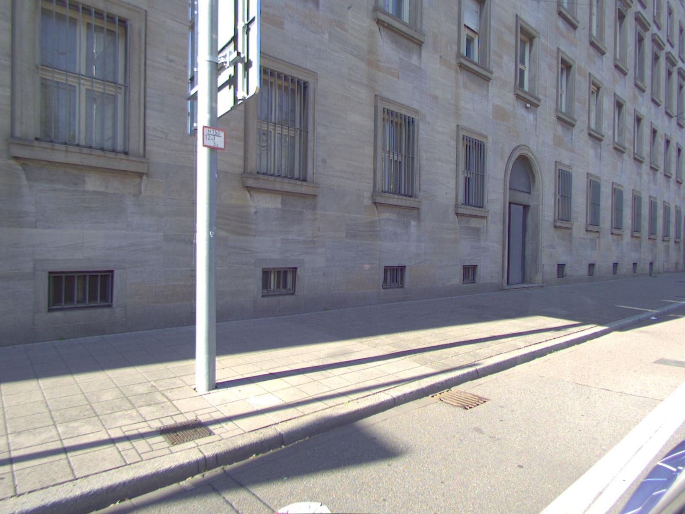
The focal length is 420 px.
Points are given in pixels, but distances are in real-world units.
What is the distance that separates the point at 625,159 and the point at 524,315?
17.3 m

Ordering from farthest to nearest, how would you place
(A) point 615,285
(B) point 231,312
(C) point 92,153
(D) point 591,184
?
(D) point 591,184, (A) point 615,285, (B) point 231,312, (C) point 92,153

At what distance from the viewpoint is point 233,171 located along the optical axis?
742 centimetres

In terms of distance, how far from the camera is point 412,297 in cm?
1079

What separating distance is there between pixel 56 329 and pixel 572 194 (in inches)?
702

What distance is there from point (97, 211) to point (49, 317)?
1.52m

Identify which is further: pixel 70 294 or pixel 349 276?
pixel 349 276

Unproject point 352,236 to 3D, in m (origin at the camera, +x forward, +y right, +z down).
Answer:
(9.37, 0.21, -0.43)

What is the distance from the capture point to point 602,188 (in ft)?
63.8

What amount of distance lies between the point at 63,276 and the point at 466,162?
33.7ft

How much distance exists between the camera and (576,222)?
57.1 feet

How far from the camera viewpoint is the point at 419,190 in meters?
10.8

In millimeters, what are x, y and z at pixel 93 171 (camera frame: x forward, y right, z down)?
(5959, -3555, -1180)

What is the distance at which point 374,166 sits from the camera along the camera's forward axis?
9.81m

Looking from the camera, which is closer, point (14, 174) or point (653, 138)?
point (14, 174)

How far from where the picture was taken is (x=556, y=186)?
54.1 ft

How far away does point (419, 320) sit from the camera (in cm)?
810

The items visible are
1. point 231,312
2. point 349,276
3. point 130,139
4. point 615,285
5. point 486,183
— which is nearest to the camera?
point 130,139

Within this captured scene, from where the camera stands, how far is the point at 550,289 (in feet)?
47.6

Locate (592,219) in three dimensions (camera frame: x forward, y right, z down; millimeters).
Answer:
(19017, 10999, -1615)

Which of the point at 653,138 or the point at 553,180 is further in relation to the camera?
the point at 653,138

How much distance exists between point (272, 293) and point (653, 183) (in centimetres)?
2655

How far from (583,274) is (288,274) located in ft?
49.7
